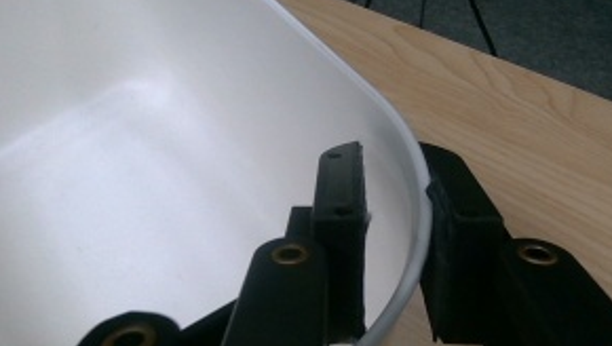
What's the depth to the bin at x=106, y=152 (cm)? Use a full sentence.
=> The camera sees the bin at x=106, y=152 at a depth of 27.0 cm.
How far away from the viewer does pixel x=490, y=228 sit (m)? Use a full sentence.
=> In this image, the depth of pixel x=490, y=228 is roughly 0.074 m.
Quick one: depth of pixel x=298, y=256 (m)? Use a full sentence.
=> The distance from the camera to pixel x=298, y=256 is 0.073 m.
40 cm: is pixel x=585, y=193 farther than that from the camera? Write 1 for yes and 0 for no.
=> 0
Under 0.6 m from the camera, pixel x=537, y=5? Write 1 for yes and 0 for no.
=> 0
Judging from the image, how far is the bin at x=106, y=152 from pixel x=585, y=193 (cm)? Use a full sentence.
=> The distance of the bin at x=106, y=152 from pixel x=585, y=193 is about 26.5 cm.
